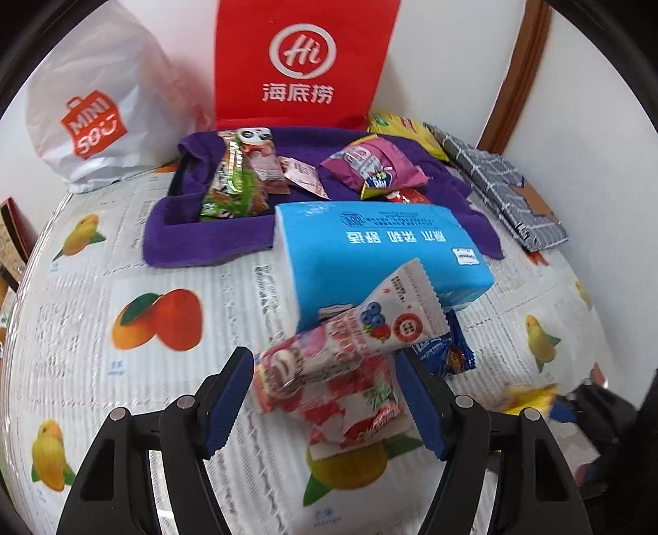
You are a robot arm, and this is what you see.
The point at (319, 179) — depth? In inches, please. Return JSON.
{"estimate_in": 11.1}

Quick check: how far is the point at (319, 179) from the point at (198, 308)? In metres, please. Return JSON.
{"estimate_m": 0.202}

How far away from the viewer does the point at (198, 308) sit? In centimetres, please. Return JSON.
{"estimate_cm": 17.1}

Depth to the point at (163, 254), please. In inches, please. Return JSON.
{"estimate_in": 6.8}

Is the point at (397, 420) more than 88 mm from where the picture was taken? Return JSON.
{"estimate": true}

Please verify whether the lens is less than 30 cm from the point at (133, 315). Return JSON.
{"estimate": true}

